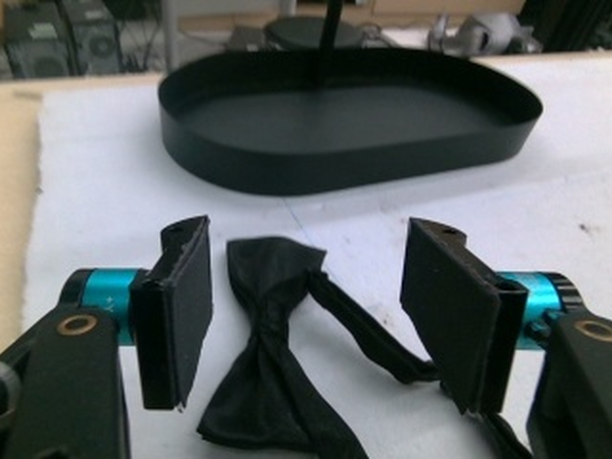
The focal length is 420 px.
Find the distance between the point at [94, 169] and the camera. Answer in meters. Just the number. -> 0.241
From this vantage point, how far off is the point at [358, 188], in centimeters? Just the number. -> 26.8
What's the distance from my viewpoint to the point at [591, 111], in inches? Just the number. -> 16.7
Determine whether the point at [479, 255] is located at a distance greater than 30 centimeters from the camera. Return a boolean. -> False
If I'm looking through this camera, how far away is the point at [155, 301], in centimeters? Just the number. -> 7.0
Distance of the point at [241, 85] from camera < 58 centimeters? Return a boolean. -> True
